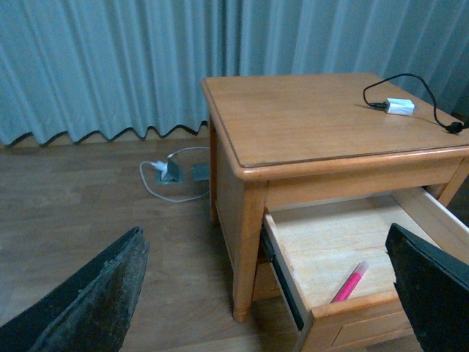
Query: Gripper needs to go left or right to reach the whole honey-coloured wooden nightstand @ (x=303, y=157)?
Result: right
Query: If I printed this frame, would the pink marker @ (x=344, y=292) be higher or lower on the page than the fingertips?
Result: lower
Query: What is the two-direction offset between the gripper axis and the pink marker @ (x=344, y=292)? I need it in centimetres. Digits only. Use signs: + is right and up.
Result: [+17.0, -32.4]
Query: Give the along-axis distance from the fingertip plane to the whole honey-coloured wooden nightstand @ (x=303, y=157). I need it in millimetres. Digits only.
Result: 339
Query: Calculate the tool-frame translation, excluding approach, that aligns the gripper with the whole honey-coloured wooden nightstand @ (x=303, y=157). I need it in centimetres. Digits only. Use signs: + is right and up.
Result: [+10.1, -12.9]
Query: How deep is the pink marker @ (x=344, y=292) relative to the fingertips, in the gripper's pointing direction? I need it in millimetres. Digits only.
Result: 239
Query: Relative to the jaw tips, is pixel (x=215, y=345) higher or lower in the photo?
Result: lower
